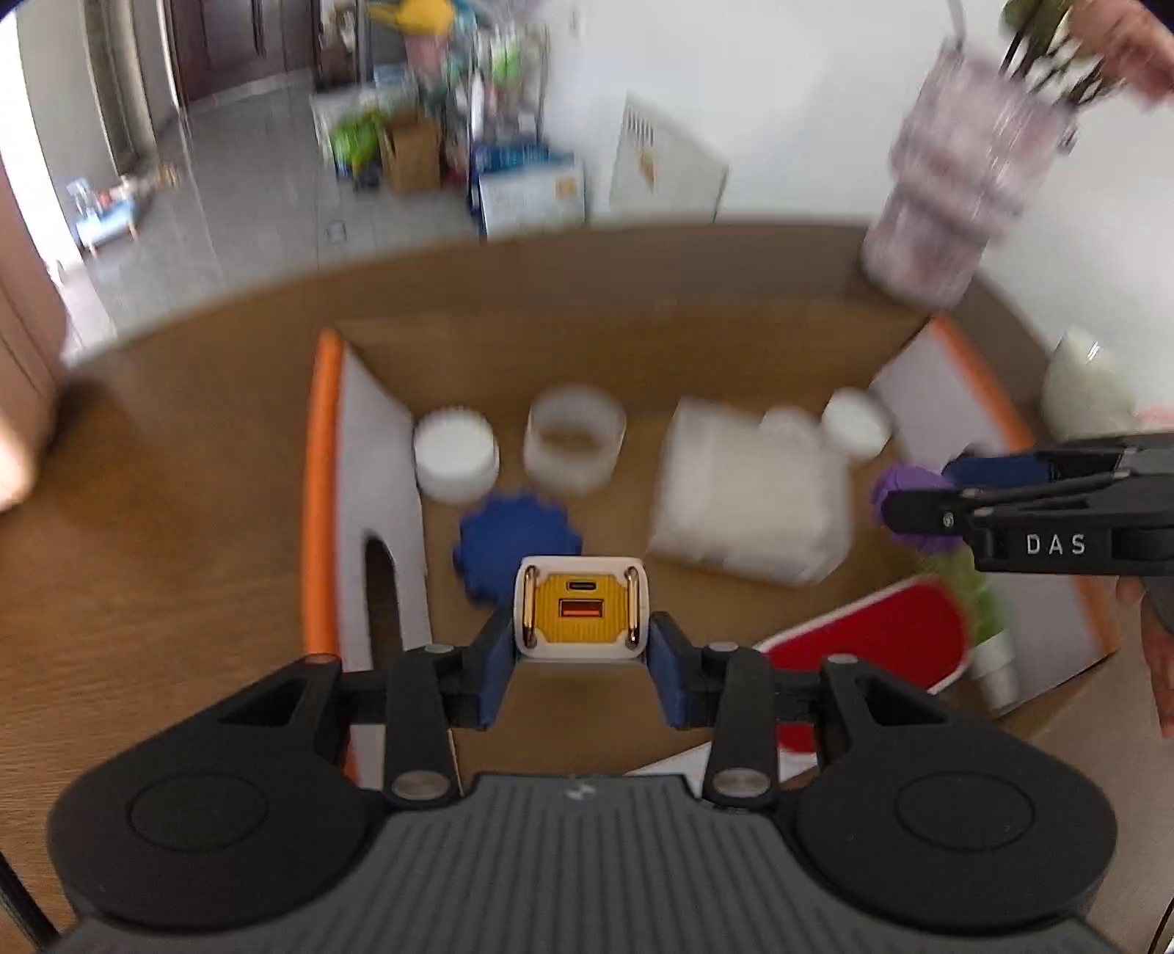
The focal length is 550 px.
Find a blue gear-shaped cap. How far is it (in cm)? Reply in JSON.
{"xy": [515, 528], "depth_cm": 21.9}
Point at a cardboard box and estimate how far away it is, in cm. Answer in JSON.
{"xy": [409, 144], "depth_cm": 154.5}
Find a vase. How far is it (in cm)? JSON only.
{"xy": [976, 147], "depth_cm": 27.5}
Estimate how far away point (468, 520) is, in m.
0.220
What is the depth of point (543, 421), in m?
0.251
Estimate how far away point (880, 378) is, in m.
0.315
